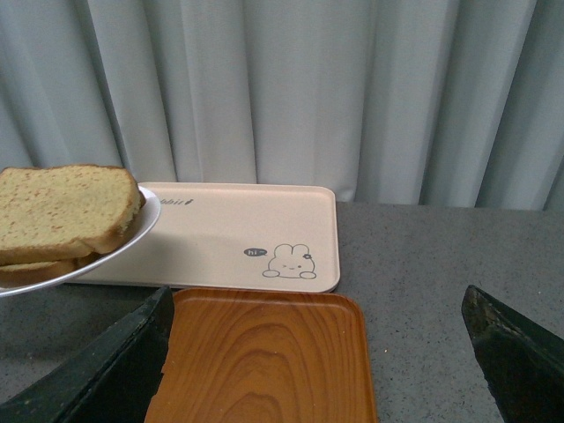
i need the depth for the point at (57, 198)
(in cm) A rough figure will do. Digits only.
34
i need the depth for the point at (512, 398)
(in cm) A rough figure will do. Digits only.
8
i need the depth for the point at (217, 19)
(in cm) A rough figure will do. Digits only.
48
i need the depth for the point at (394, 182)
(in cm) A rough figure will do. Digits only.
62
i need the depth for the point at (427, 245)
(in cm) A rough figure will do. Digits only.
51
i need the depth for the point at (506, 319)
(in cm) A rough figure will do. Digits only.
8
